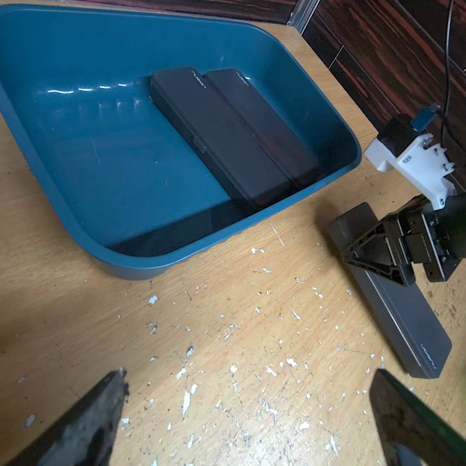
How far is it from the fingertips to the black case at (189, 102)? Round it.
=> 0.30 meters
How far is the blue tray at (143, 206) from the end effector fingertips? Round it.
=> 0.21 meters
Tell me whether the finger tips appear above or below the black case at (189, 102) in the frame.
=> below
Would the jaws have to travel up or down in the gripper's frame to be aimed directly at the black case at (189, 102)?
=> up
